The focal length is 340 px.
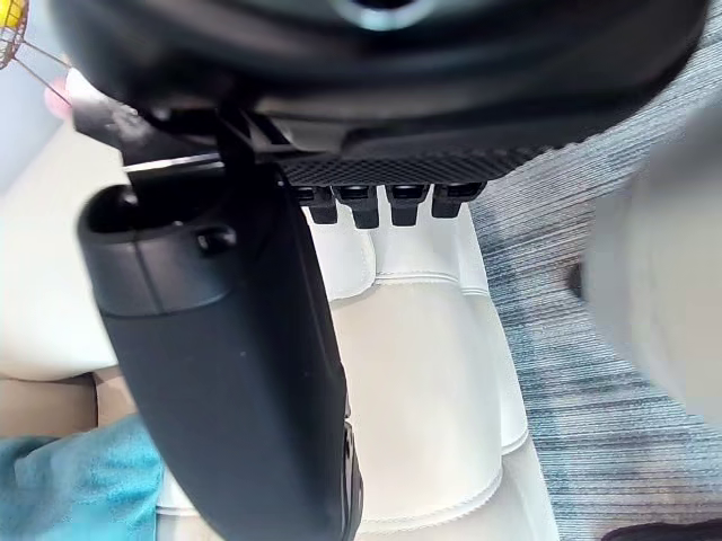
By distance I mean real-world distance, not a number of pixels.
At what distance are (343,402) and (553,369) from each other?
22.20 inches

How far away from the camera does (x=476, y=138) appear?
0.051 meters

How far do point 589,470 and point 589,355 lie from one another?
0.174 m

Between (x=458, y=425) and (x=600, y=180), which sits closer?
(x=458, y=425)

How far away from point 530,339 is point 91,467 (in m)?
0.603

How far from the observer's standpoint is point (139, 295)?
4.4cm

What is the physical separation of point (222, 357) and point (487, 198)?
625mm

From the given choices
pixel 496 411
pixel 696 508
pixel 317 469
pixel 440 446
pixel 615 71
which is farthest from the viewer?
pixel 696 508

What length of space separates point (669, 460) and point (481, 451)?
38.3 cm

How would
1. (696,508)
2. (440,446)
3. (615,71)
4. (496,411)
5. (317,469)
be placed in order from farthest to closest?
(696,508) > (496,411) > (440,446) > (317,469) > (615,71)

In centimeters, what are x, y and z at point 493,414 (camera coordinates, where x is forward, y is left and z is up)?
(34.3, -12.6, -14.0)

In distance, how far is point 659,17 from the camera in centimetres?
4.0

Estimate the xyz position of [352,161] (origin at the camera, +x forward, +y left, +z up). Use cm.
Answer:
(6.4, 0.3, 2.2)

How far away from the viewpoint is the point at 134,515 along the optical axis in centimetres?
35.6

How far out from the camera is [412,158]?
63mm

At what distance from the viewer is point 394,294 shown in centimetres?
28.3

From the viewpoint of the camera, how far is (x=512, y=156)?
2.70 inches

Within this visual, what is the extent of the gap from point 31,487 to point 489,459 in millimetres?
450

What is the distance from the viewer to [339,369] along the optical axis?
0.081 meters

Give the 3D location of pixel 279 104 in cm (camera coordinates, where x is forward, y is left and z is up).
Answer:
(4.6, 1.2, 2.3)

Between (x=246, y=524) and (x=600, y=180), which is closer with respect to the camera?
(x=246, y=524)

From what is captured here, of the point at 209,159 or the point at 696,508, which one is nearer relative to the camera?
the point at 209,159

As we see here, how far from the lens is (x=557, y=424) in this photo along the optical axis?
0.535 meters
